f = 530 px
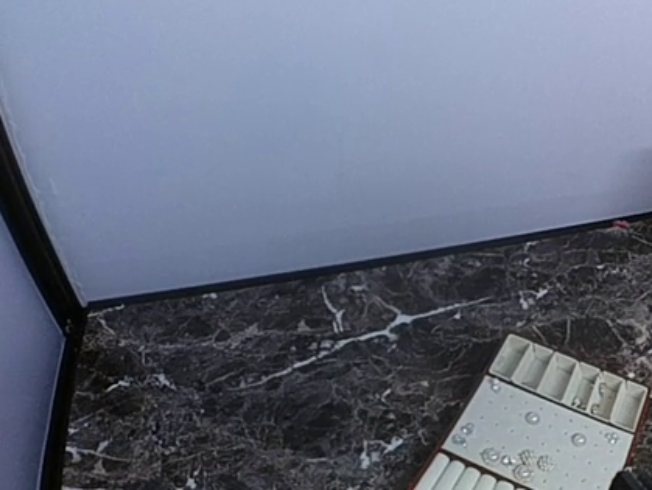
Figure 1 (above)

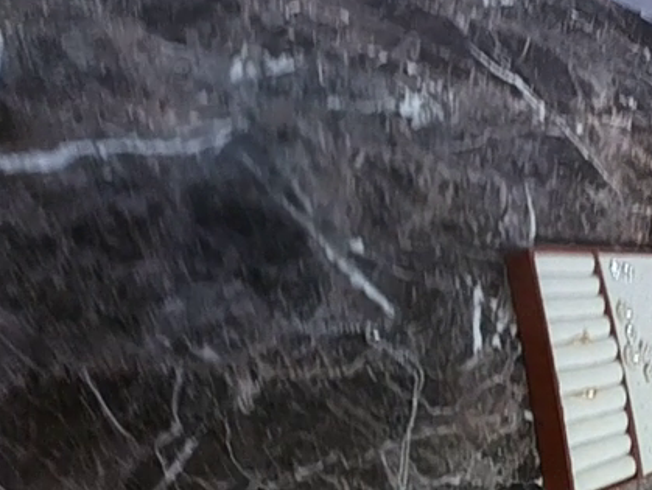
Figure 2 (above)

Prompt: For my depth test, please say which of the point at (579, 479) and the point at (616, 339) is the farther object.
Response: point at (616, 339)

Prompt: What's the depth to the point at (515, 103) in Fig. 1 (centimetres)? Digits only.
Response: 54.9

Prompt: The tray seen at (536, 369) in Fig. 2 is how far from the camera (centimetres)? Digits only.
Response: 28.7

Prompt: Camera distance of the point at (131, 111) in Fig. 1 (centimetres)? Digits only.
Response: 49.4

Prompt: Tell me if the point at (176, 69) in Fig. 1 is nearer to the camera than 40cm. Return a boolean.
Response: False

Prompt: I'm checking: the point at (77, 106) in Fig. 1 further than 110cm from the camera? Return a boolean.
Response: False

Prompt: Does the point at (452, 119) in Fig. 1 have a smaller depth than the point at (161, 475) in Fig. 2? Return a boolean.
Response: False

